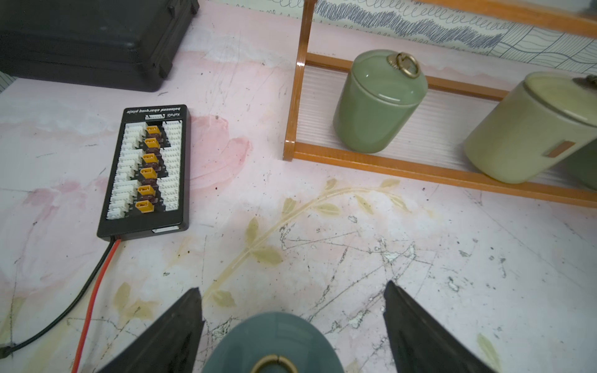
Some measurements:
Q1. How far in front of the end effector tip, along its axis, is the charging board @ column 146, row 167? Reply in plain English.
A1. Ignoring sideways offset, the charging board @ column 146, row 167 is ahead of the fingertips along the gripper's axis by 5.1 inches.

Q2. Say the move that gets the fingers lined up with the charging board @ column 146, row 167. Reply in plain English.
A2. In the wrist camera view, aligning the jaws with the charging board @ column 146, row 167 takes a move of 5.8 inches left and 0.2 inches up.

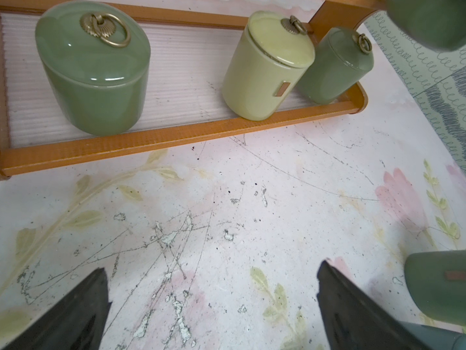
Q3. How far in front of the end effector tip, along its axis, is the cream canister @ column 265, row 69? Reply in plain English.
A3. Ignoring sideways offset, the cream canister @ column 265, row 69 is ahead of the fingertips along the gripper's axis by 6.6 inches.

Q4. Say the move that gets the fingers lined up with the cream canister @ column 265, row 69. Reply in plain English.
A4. In the wrist camera view, aligning the jaws with the cream canister @ column 265, row 69 takes a move of 2.0 inches right and 2.5 inches up.

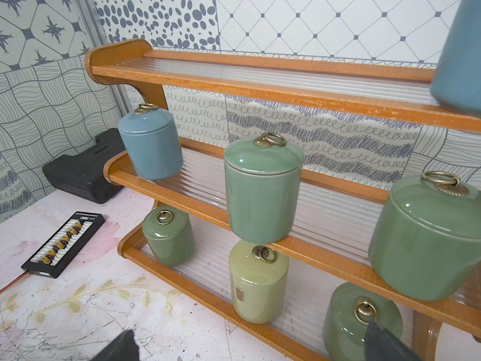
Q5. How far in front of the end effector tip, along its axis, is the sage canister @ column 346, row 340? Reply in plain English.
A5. Ignoring sideways offset, the sage canister @ column 346, row 340 is ahead of the fingertips along the gripper's axis by 4.1 inches.

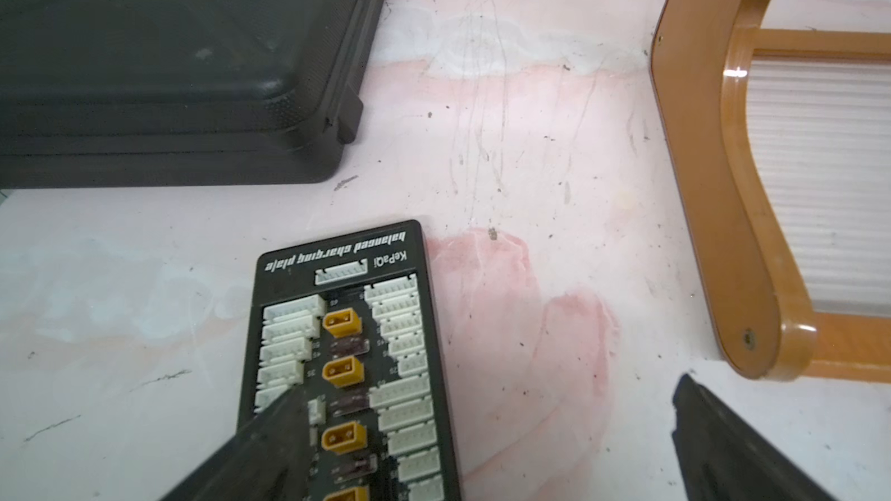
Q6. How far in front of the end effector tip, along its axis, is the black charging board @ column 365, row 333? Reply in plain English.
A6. Ignoring sideways offset, the black charging board @ column 365, row 333 is ahead of the fingertips along the gripper's axis by 1.7 inches.

